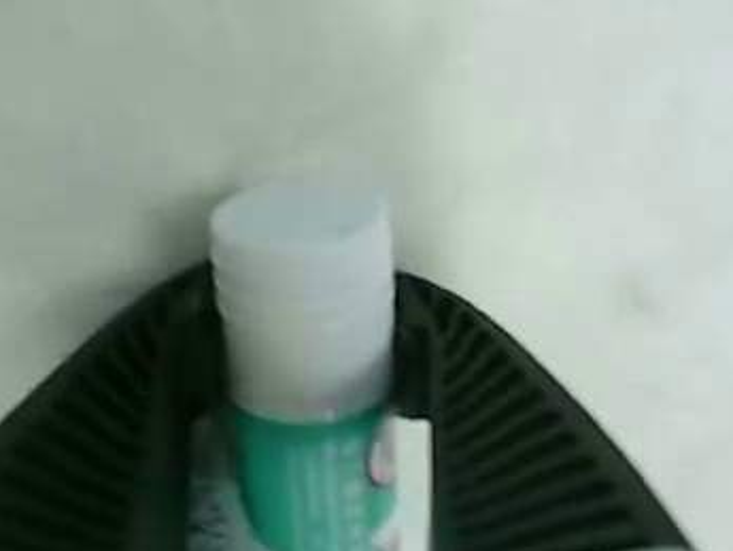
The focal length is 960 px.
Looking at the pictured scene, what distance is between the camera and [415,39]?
0.416 ft

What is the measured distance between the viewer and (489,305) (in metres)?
0.147

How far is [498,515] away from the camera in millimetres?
94

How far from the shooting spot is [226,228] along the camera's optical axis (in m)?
0.117

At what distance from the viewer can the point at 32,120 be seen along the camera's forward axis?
126mm

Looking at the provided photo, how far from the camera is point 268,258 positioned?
11.4 cm

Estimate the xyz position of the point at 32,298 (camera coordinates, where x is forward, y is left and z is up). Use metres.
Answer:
(0.139, 0.048, -0.003)

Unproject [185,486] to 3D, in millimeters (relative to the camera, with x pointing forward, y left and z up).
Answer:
(119, 22, -25)

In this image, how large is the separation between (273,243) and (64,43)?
0.128ft

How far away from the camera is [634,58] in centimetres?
13.0

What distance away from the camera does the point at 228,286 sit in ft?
0.391

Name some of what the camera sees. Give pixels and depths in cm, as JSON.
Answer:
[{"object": "glue stick", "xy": [307, 526], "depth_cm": 12.9}]

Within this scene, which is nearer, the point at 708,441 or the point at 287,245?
the point at 287,245

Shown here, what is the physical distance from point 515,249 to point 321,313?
0.038m

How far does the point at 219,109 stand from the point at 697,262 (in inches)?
2.93

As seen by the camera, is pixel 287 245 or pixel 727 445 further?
pixel 727 445
